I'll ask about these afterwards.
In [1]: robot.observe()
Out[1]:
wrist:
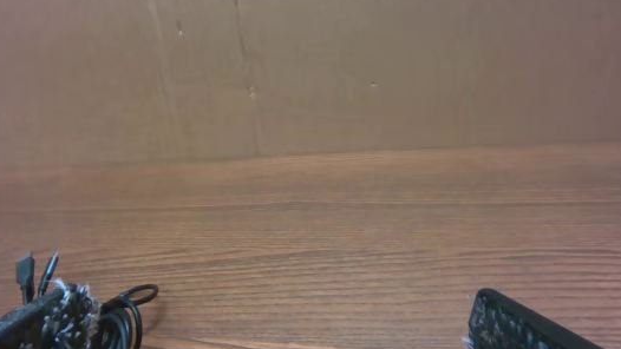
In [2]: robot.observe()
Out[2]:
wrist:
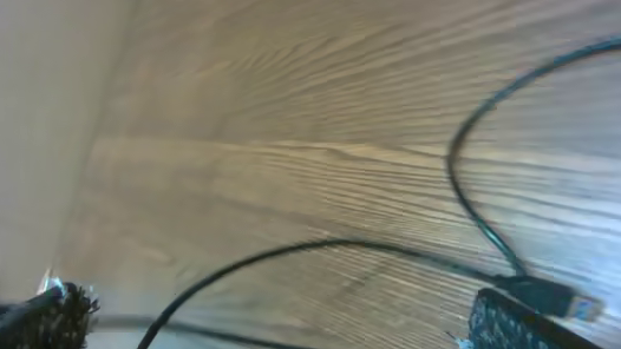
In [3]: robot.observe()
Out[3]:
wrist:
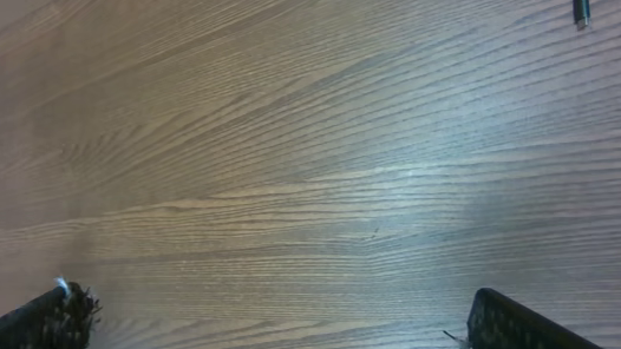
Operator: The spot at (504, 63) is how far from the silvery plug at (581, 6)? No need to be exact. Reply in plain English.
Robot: Around 7 cm, point to point.
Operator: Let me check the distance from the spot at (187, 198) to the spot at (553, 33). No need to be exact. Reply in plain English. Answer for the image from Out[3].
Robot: About 45 cm apart.
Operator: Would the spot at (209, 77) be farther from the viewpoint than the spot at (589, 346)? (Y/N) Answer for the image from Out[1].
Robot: Y
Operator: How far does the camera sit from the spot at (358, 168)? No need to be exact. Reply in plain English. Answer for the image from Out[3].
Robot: Roughly 42 cm from the viewpoint.
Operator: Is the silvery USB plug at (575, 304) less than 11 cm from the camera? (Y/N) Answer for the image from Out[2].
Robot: N
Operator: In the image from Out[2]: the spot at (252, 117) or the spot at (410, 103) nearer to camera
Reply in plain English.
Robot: Should be the spot at (410, 103).
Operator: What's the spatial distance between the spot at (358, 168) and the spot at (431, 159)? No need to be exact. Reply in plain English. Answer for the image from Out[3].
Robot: ~8 cm
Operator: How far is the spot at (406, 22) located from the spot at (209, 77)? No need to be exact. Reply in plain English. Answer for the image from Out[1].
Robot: Straight line: 31 cm.
